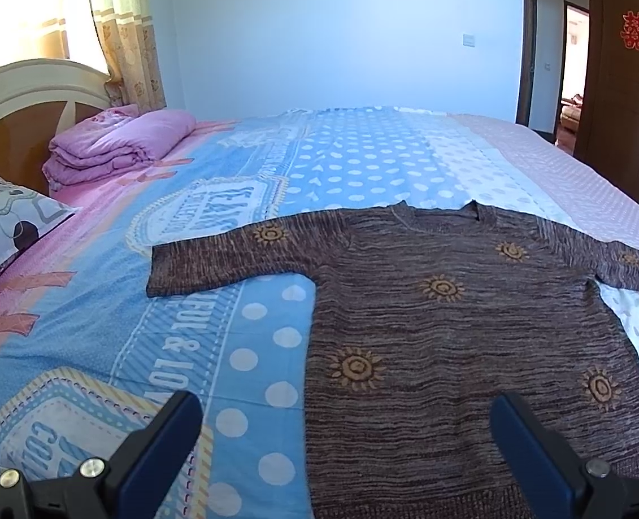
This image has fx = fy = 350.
When the bed near (251, 306) and pixel (559, 80) are compared by distance to the camera, the closer is the bed near (251, 306).
The extra depth of the folded pink blanket near (118, 145) over the brown knitted sweater near (443, 340) is 566 mm.
The distance between the lens and pixel (320, 49) is 2010 mm.
The folded pink blanket near (118, 145) and pixel (559, 80) sit about 4181 mm from each other.
